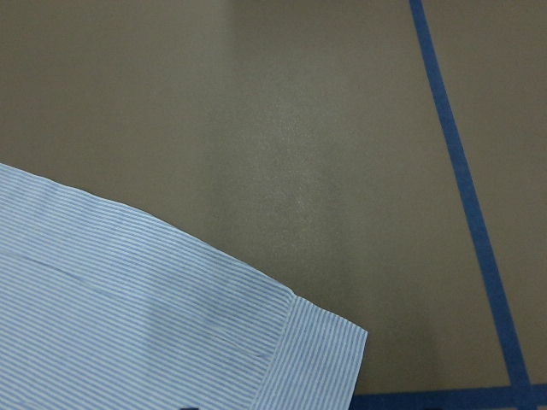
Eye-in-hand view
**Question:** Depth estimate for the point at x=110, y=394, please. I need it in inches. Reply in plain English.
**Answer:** I'd say 8.1 inches.

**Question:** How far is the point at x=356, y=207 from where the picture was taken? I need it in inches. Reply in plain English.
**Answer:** The depth is 9.6 inches.

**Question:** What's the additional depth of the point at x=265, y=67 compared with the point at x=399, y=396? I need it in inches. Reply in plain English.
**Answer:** by 3.7 inches

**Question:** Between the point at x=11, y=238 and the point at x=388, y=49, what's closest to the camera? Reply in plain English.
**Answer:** Going with the point at x=11, y=238.

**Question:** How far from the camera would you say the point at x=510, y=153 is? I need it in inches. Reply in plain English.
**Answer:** Estimated at 10.0 inches.

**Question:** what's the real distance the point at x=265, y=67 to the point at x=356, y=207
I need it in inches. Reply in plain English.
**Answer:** Approximately 5.1 inches.

